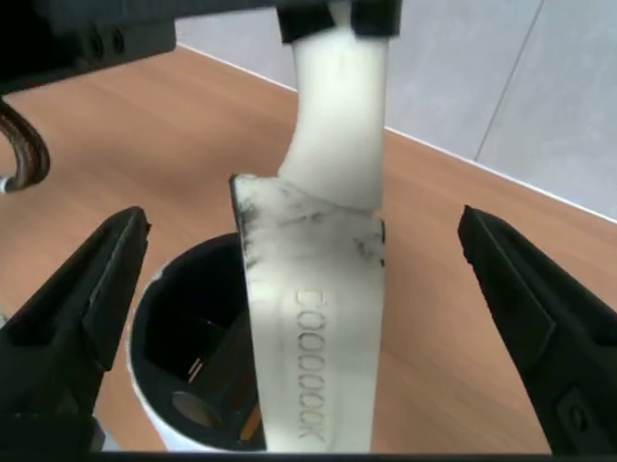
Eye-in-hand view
the surface at (x=417, y=354) observed depth: 0.445 meters
camera depth of the surface at (x=95, y=199): 0.589 meters
the surface at (x=55, y=404) distance from viewpoint: 0.068 meters
range delta the surface at (x=197, y=30) minus the surface at (x=595, y=84): 0.341 meters
depth to the surface at (x=311, y=390): 0.130 meters
the surface at (x=7, y=304) distance from viewpoint: 0.464 meters
distance the surface at (x=311, y=390) to the surface at (x=95, y=199): 0.562 meters
distance from the surface at (x=595, y=84) to the surface at (x=417, y=354): 0.371 meters
